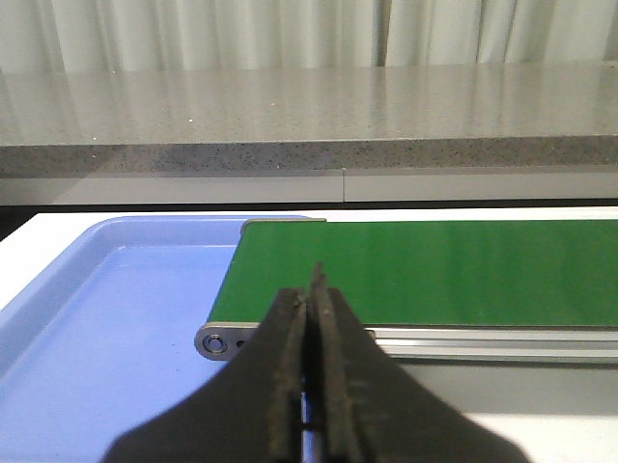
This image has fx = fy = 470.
From the camera's point of view, is the surface at <303, 55> or the surface at <308, 215> farther away?
A. the surface at <303, 55>
B. the surface at <308, 215>
A
Depth to the surface at <388, 272>, please.
A. 71.3 centimetres
B. 18.0 centimetres
C. 35.8 centimetres
D. 142.2 centimetres
C
Do you think the surface at <440, 309> or the surface at <553, 44> is closer to the camera?
A. the surface at <553, 44>
B. the surface at <440, 309>
B
Work out how far the surface at <398, 150> is from the camera's viewpoint.
A. 58.5 centimetres
B. 147.4 centimetres
C. 92.9 centimetres
A
